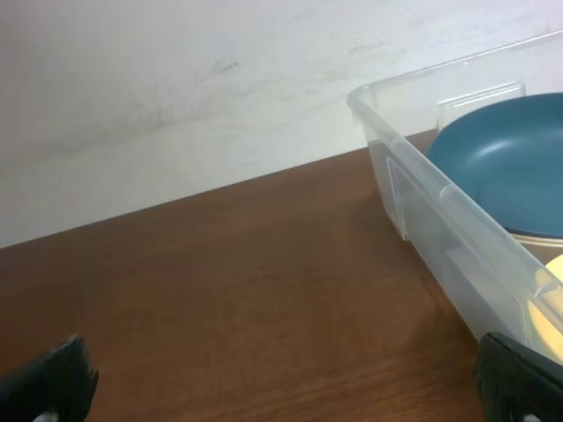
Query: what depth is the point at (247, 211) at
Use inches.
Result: 21.7 in
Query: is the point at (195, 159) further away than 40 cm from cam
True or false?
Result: True
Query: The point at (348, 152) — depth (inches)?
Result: 24.8 in
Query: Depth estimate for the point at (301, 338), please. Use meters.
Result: 0.330 m
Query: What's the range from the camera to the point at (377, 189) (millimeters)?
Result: 507 mm
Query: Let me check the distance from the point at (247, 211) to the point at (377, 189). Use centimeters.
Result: 17.5 cm
